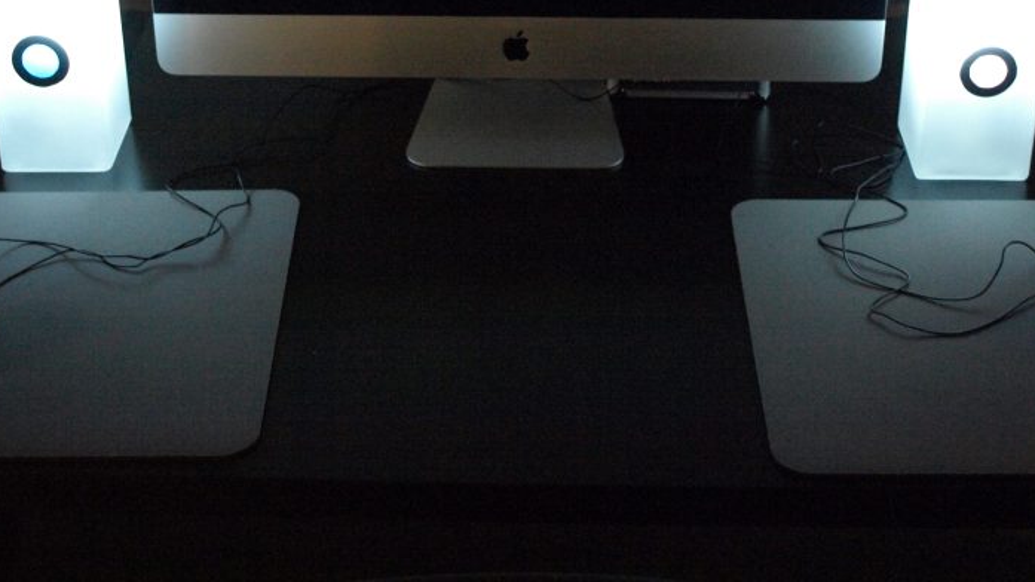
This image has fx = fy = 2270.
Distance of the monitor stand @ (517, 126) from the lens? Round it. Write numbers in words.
six feet
